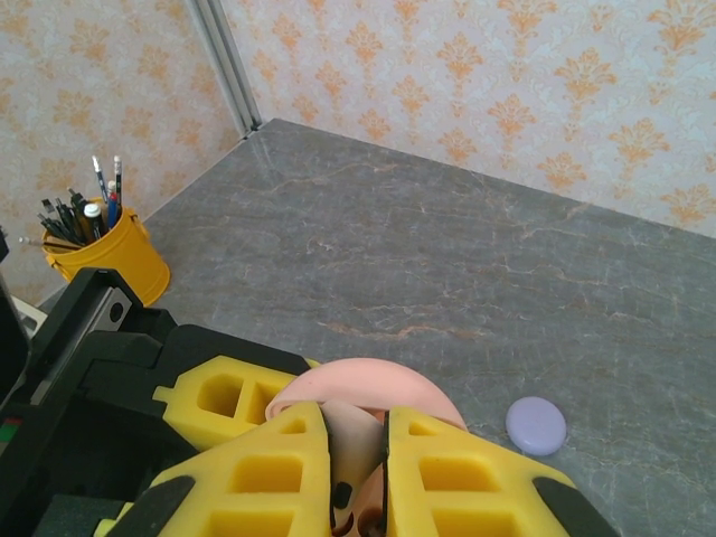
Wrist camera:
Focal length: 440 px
**Question:** which one is more distant the pale pink earbud at (360,439) or the lilac round case at (536,425)
A: the lilac round case
B: the pale pink earbud
**Answer:** A: the lilac round case

**Question:** What's the camera's distance to pixel (648,317)?
A: 223 millimetres
B: 113 millimetres
C: 441 millimetres
**Answer:** C: 441 millimetres

**Question:** Which of pixel (477,348) and pixel (405,45) is at the greater distance from the camera?
A: pixel (405,45)
B: pixel (477,348)
**Answer:** A: pixel (405,45)

**Question:** What's the depth of pixel (507,69) in this frame?
A: 501 millimetres
B: 327 millimetres
**Answer:** A: 501 millimetres

**Question:** How far back from the lens is pixel (511,300)?
A: 478 millimetres
B: 969 millimetres
C: 236 millimetres
**Answer:** A: 478 millimetres

